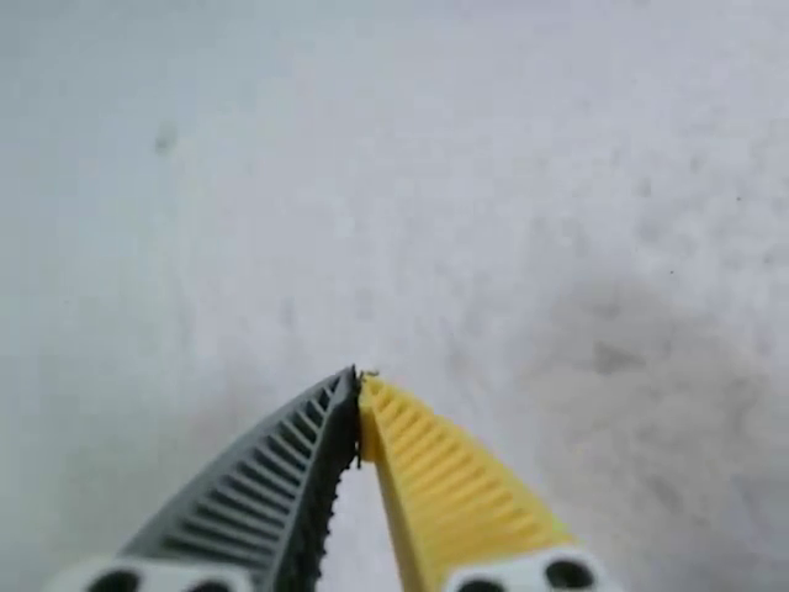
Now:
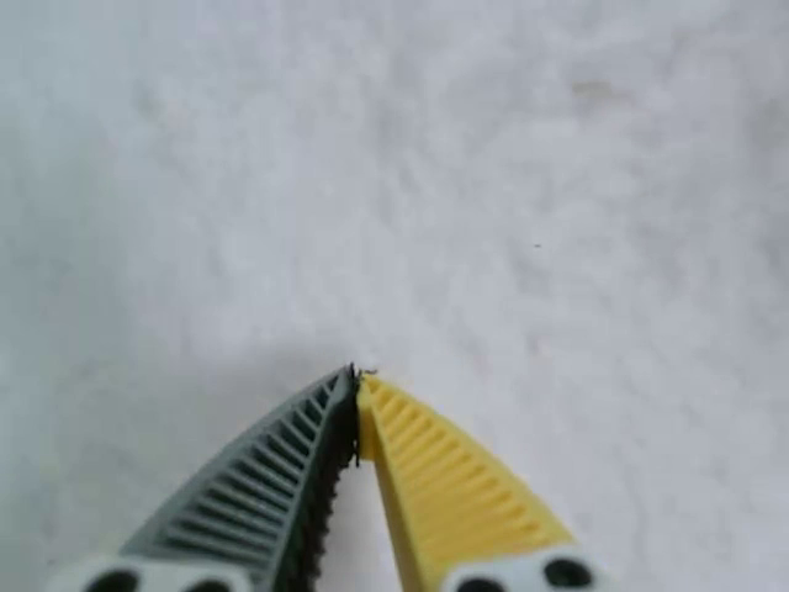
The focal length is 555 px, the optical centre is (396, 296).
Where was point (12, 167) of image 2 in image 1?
[185, 353]
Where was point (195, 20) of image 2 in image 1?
[333, 268]
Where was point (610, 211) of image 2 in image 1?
[629, 441]
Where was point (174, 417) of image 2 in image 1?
hidden
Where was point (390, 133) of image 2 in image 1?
[464, 362]
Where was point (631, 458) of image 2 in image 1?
out of view
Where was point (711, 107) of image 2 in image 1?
[705, 372]
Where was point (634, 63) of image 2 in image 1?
[645, 334]
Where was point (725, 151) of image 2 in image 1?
[716, 406]
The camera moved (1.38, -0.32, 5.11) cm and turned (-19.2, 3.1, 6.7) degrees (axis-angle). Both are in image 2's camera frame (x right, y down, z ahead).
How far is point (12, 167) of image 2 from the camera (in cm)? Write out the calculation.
Same point in image 1: (185, 353)
Lens distortion: small
Without the rotation = (185, 353) rotated by (19.2, -3.1, -6.7) degrees = (144, 191)
Parallax in x = 144 - 12 = 132 px
Pixels from centre = 144 - 396 = -252 px
Depth = (focal length * move right - pixels from centre * move ahead) / parallax = (555 * 1.38 - (-252) * 5.11) / 132 = (765.9 - (-1287.72)) / 132 = 2053.62 / 132 = 15.6 cm
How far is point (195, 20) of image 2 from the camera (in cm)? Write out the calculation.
Same point in image 1: (333, 268)
Lens distortion: small
Without the rotation = (333, 268) rotated by (19.2, -3.1, -6.7) degrees = (282, 81)
Parallax in x = 282 - 195 = 87 px
Pixels from centre = 282 - 396 = -114 px
Depth = (focal length * move right - pixels from centre * move ahead) / parallax = (555 * 1.38 - (-114) * 5.11) / 87 = (765.9 - (-582.54)) / 87 = 1348.44 / 87 = 15.5 cm
